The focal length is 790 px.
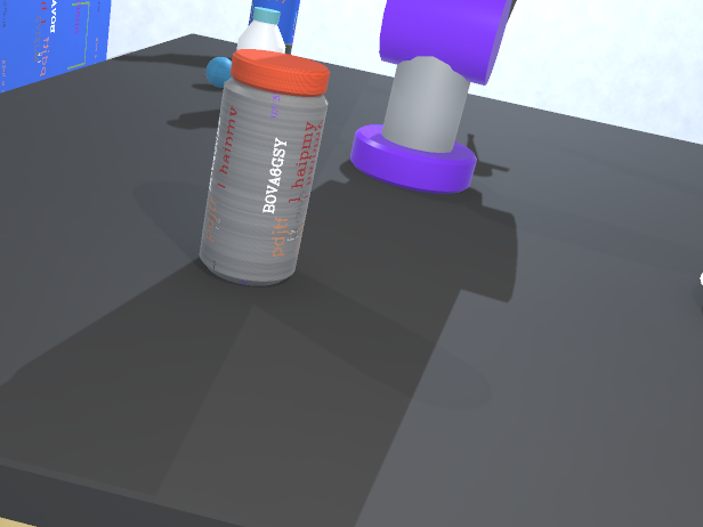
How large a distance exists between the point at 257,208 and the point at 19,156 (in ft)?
0.89

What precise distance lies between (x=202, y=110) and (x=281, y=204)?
1.567 ft

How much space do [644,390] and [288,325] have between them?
8.49 inches

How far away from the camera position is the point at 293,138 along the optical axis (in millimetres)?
458

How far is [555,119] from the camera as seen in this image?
4.530 feet

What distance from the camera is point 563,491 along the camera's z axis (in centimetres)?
36.4

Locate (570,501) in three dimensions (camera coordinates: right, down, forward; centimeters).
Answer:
(9.8, 10.7, 35.8)

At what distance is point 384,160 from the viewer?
30.44 inches

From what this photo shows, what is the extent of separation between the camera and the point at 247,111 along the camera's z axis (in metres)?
0.45

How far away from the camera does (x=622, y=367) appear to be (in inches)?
19.72

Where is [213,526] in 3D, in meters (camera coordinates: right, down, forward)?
(-0.053, 0.101, 0.300)

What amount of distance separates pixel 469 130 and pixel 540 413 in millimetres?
753

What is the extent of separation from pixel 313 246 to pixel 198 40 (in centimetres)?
93.3

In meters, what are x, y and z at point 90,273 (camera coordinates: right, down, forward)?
(-0.156, 0.006, 0.464)

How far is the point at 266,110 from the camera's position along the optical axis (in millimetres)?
448

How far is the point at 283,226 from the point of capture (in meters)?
0.48

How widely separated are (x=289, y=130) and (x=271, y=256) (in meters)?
0.08

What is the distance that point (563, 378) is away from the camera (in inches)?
18.50
